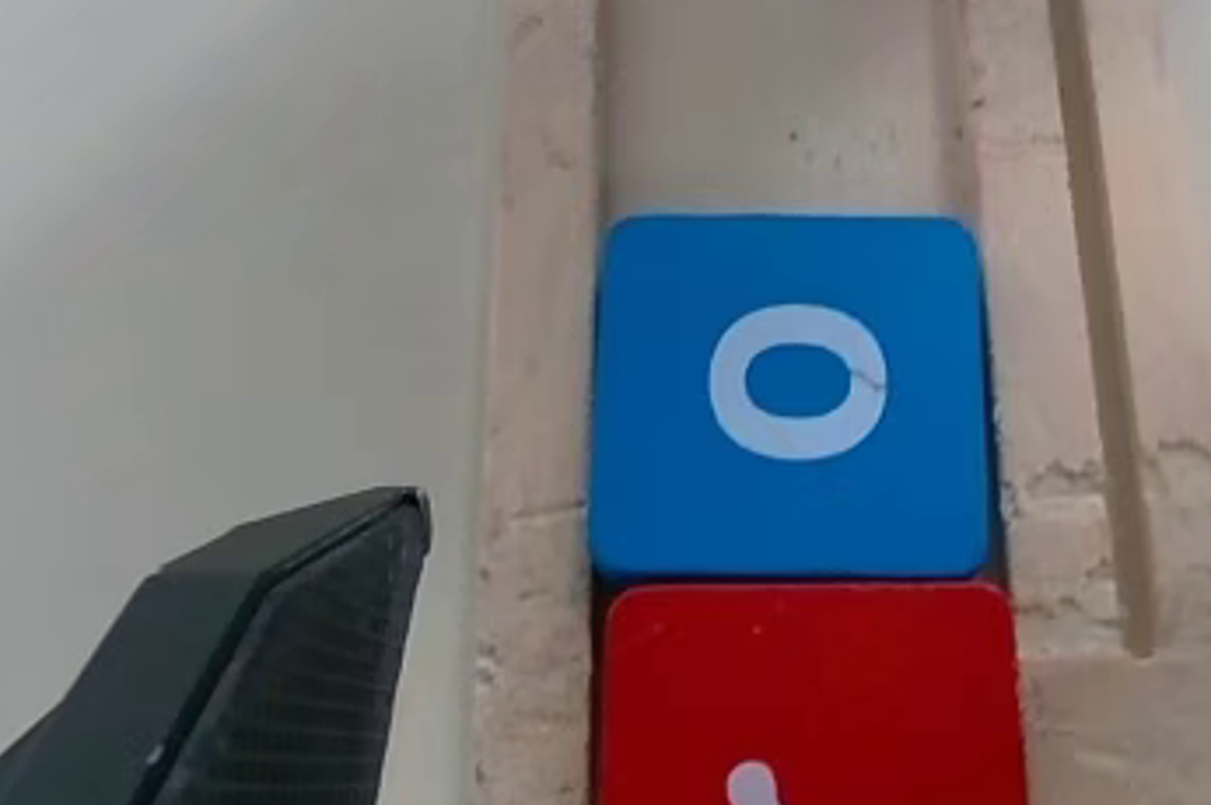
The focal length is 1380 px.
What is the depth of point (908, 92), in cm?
13.2
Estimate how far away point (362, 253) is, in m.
0.130
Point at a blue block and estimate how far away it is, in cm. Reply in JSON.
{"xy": [761, 453], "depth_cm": 10.8}
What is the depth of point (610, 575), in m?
0.106
